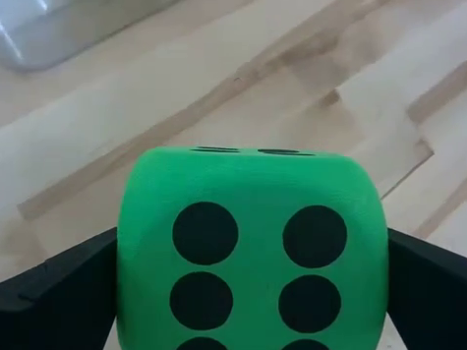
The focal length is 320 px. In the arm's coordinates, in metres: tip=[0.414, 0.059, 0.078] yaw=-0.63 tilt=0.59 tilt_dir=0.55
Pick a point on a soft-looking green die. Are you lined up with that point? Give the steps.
Soft-looking green die: at (252, 229)
Spot straight below the gripper: (250, 234)
Gap right in the image ≈ -0.009 m
Gap up in the image ≈ 0.001 m
Image right, in the arm's axes = (cos(yaw), sin(yaw)) = (cos(-0.63), sin(-0.63)) = (0.808, -0.589)
Image up, in the arm's axes = (-sin(yaw), cos(yaw)) = (0.589, 0.808)
Move = gap right * image right + gap up * image up = -0.009 * (0.808, -0.589) + 0.001 * (0.589, 0.808) = (-0.007, 0.006) m
New position = tip + move = (0.414, 0.059) + (-0.007, 0.006) = (0.407, 0.065) m
Distance to move = sqrt((-0.007)^2 + 0.006^2) = 0.009 m
Lined up (within 0.02 m)? 0.009 < 0.02, so yes
